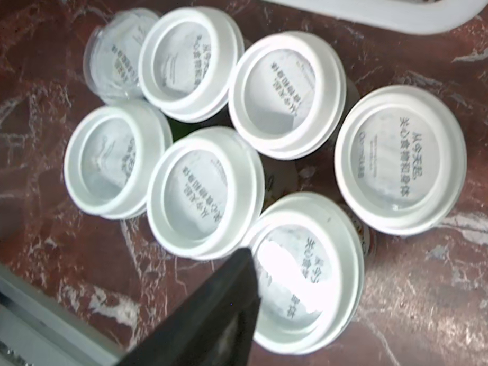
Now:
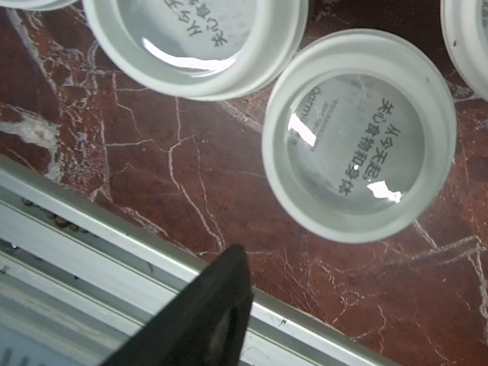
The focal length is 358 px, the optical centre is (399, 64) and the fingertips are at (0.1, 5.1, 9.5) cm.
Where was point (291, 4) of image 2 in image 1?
[251, 188]
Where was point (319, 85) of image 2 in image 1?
[267, 236]
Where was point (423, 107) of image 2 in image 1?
[324, 239]
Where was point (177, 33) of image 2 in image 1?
[195, 217]
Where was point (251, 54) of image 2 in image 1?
[227, 223]
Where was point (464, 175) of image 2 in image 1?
[427, 305]
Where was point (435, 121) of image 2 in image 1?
[329, 249]
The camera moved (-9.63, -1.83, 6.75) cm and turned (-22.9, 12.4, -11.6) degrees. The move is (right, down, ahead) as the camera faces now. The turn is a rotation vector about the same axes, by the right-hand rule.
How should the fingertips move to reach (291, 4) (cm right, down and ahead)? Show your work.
Same point in image 1: (251, 188)
Lens distortion: small
With the camera's turn undone = (251, 188) rotated by (22.9, -12.4, 11.6) degrees = (148, 4)
Disparity in x = 148 - 291 = -143 px
Pixels from centre = 148 - 399 = -251 px
Depth = (focal length * move right - pixels from centre * move ahead) / disparity = (358 * (-9.63) - (-251) * 6.75) / (-143) = (-3447.54 - (-1694.25)) / (-143) = -1753.29 / (-143) = 12.3 cm
Right of the camera ~ -3.7 cm
Down from the camera ~ -1.9 cm
Offset = (right, down, depth) - fingertips = (-3.7, -1.9, 12.3) - (0.1, 5.1, 9.5) = (-3.8, -7.0, 2.8) cm
Would closing now pinch that exact spot? no
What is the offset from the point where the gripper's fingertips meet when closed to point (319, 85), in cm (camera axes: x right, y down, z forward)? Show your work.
Same point in image 1: (267, 236)
Lens distortion: small
With the camera's turn undone = (267, 236) rotated by (22.9, -12.4, 11.6) degrees = (168, 54)
Disparity in x = 168 - 319 = -151 px
Pixels from centre = 168 - 399 = -231 px
Depth = (focal length * move right - pixels from centre * move ahead) / disparity = (358 * (-9.63) - (-231) * 6.75) / (-151) = (-3447.54 - (-1559.25)) / (-151) = -1888.29 / (-151) = 12.5 cm
Right of the camera = (x - centre x) * depth / focal length = (319 - 399) * 12.5 / 358 = -2.8 cm
Down from the camera = (y - centre y) * depth / focal length = (85 - 64) * 12.5 / 358 = 0.7 cm
Offset = (right, down, depth) - fingertips = (-2.8, 0.7, 12.5) - (0.1, 5.1, 9.5) = (-2.9, -4.4, 3.0) cm
Would closing now pinch that exact spot? no
